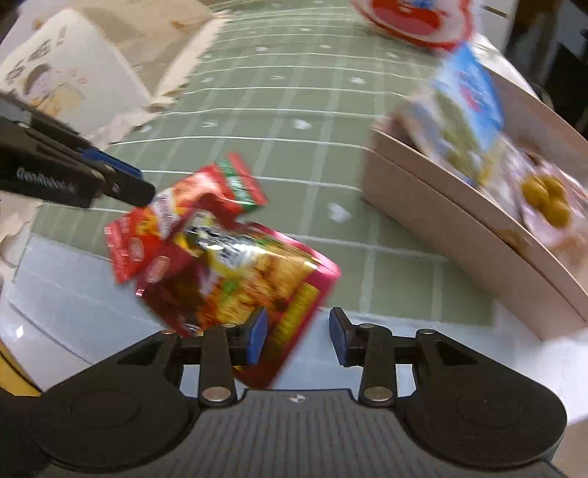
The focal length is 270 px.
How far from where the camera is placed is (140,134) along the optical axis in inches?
11.06

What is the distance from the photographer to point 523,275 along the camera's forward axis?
0.128 metres

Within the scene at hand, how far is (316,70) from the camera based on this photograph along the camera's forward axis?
0.296 metres

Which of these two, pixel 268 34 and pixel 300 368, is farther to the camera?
pixel 268 34

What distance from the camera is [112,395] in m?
0.047

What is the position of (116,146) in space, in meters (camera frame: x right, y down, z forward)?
(-0.231, -0.132, 0.279)

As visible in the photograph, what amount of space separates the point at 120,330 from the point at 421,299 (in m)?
0.228

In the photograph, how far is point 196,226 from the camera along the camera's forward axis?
0.192 meters

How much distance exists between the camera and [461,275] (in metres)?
0.173

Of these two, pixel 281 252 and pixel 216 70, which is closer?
pixel 281 252

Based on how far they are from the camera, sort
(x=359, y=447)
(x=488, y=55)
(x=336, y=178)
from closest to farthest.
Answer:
(x=359, y=447) < (x=336, y=178) < (x=488, y=55)

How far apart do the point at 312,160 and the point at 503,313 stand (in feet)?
0.655

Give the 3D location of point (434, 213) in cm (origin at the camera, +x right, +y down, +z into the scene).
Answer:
(8.8, -2.3, 16.0)

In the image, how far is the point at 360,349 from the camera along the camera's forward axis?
0.088 meters

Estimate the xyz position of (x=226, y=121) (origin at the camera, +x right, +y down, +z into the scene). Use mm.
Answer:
(-75, -137, 266)

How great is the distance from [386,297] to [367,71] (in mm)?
284

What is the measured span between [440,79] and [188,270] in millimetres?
227

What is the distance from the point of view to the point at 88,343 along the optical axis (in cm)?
17.8

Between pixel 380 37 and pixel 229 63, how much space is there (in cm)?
25.2

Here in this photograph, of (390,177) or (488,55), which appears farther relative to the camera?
(488,55)

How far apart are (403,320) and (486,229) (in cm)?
7.9

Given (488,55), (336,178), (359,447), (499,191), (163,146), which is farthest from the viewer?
(488,55)

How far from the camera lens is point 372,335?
86 mm
